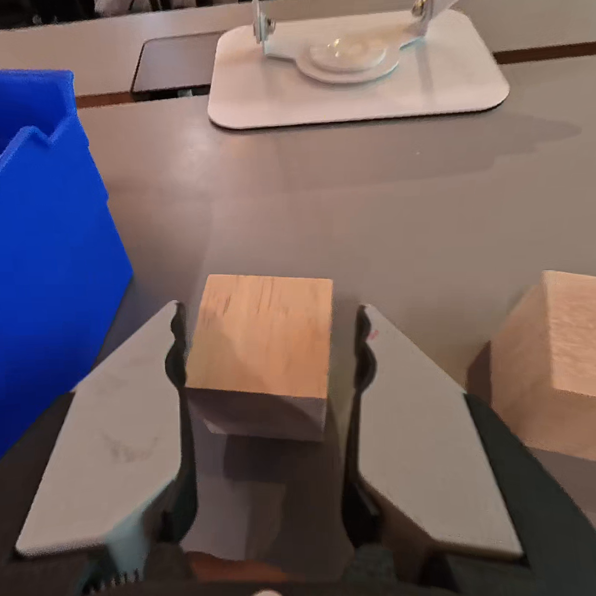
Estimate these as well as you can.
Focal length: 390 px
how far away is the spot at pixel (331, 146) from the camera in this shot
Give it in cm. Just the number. 29.6
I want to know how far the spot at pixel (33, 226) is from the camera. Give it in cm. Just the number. 13.6
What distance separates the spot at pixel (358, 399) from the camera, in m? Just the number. 0.090
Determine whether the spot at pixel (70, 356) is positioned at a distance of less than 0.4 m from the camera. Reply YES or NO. YES
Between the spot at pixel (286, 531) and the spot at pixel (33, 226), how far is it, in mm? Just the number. 147
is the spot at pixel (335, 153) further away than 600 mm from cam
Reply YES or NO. NO
